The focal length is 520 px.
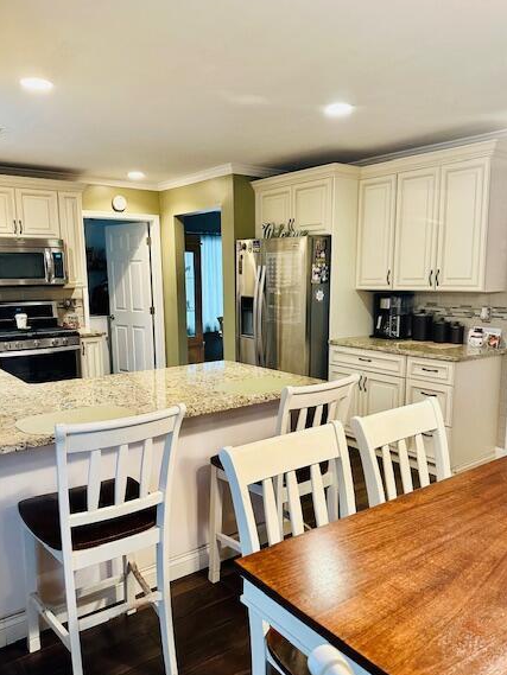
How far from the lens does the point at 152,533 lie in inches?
70.4

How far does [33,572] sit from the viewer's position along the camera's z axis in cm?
192

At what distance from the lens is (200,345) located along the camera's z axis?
6905mm

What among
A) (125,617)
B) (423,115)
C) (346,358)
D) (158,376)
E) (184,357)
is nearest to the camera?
(125,617)

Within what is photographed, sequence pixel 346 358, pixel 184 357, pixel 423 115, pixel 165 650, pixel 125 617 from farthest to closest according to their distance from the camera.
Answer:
pixel 184 357 > pixel 346 358 > pixel 423 115 > pixel 125 617 > pixel 165 650

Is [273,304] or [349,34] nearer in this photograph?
[349,34]

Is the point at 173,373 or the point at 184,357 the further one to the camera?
the point at 184,357

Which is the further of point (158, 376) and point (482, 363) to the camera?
point (482, 363)

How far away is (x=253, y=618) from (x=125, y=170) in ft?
15.1

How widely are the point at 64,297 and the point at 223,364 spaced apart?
280 cm

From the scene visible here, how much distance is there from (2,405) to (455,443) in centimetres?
285

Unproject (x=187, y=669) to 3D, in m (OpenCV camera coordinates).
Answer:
(-0.24, 1.18, 1.83)

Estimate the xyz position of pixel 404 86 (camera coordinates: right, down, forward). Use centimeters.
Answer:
(81, -135, 287)

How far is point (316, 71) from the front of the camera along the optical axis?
8.73 ft

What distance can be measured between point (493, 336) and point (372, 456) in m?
2.74

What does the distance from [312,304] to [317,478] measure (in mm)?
2956

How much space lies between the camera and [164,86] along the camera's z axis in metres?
2.83

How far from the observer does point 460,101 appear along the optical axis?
3124 mm

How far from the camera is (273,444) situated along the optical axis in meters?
1.41

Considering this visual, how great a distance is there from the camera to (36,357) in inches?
178

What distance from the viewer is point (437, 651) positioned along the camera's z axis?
0.85 meters

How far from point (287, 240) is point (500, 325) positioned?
5.77 feet

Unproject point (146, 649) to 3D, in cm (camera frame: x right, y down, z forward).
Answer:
(-40, 117, 193)
